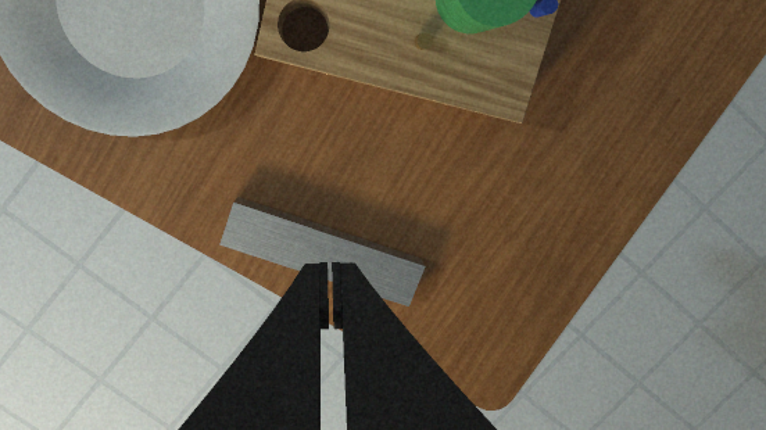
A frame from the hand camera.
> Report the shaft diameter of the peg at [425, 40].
approximately 0.9 cm
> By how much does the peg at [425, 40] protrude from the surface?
approximately 1.0 cm
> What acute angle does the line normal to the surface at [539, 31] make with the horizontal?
approximately 90°
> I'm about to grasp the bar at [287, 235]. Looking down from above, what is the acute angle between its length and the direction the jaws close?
approximately 21°
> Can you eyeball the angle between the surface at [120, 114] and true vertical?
approximately 66°
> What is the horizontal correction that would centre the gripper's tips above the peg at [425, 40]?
approximately 8.8 cm
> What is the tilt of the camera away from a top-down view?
approximately 16°
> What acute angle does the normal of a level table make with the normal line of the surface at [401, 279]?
approximately 0°
